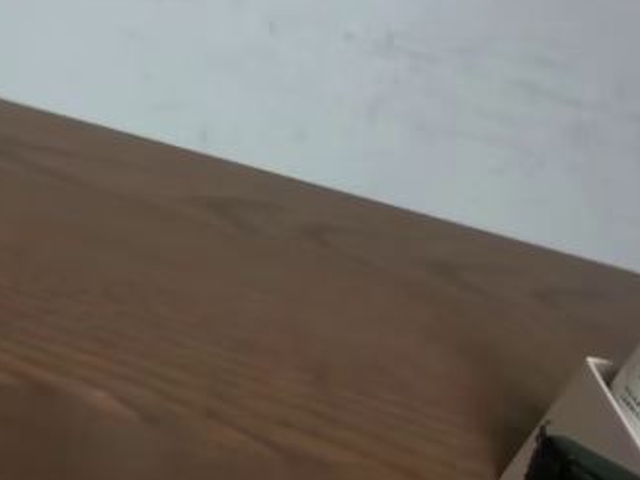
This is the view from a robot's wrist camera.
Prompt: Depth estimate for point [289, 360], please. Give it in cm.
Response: 39.5 centimeters, roughly.

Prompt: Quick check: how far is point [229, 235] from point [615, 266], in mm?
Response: It's about 403 millimeters.

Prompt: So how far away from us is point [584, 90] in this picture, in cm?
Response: 59.2 centimeters from the camera.

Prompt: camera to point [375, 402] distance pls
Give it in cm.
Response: 38.7 centimeters.

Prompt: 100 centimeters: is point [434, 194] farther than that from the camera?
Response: No

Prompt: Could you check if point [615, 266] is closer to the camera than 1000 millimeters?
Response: Yes

